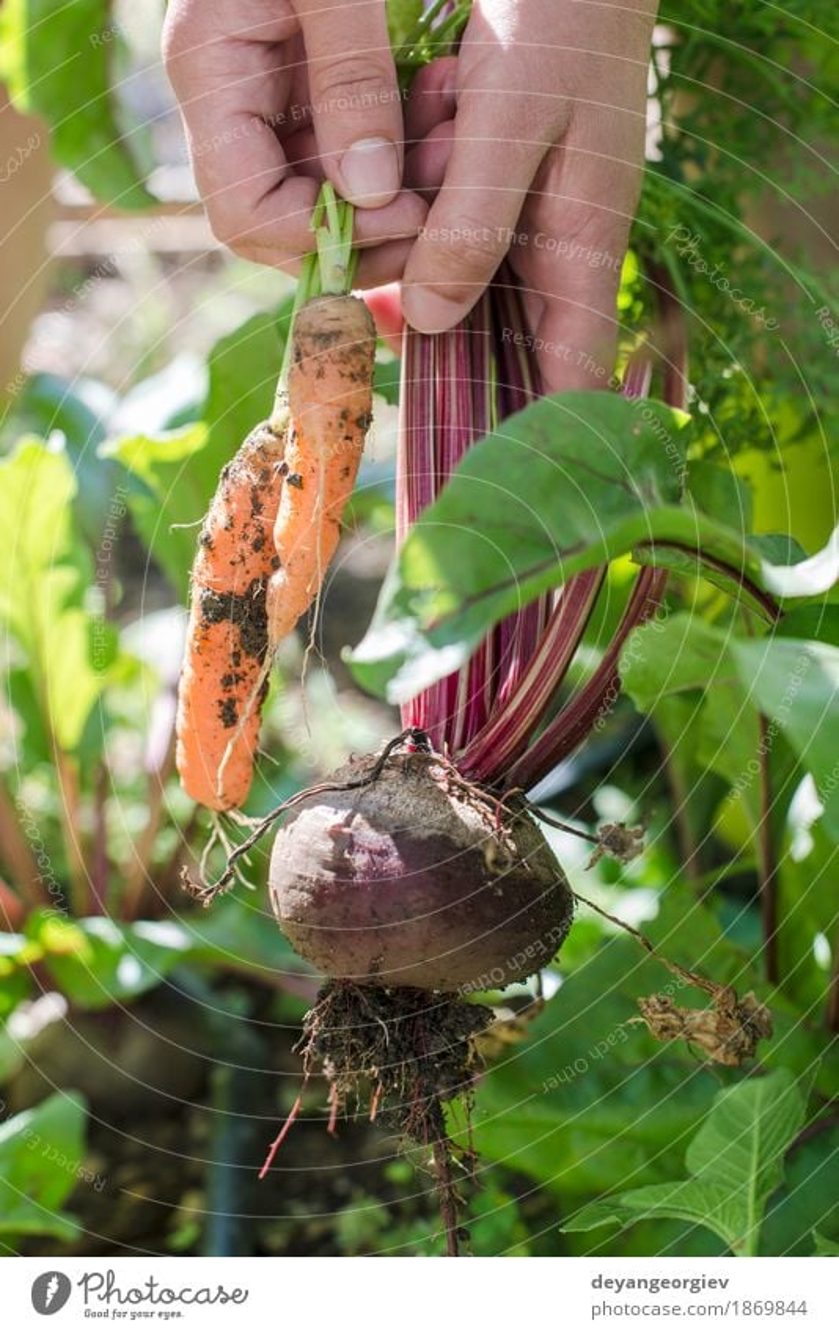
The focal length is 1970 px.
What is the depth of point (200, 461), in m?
0.615
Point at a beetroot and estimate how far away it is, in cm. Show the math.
Position in the image: (418, 882)
Edges: (274, 847), (569, 916)
Span in pixels = √((569 - 274)² + (916 - 847)²) = 303 px
True span ≈ 7.0 cm
Distance = focal length · true span / span in pixels = 1970 · 7.0 / 303 = 45.5 cm
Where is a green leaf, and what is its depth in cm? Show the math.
Position in the image: (520, 528)
Edges: (354, 670), (668, 409)
Span in pixels = √((668 - 354)² + (670 - 409)²) = 408 px
True span ≈ 8.4 cm
Distance = focal length · true span / span in pixels = 1970 · 8.4 / 408 = 40.6 cm
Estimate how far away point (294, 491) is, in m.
0.489
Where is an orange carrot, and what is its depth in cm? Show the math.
Position in the image: (230, 627)
Edges: (208, 803), (258, 426)
Span in pixels = √((258 - 208)² + (803 - 426)²) = 380 px
True span ≈ 9.9 cm
Distance = focal length · true span / span in pixels = 1970 · 9.9 / 380 = 51.3 cm
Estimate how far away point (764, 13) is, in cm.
58.0
